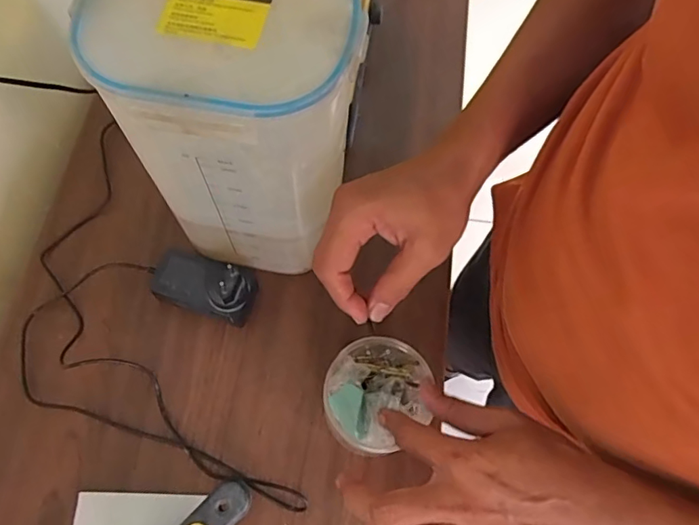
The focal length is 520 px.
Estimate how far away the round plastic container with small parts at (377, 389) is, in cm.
44.0
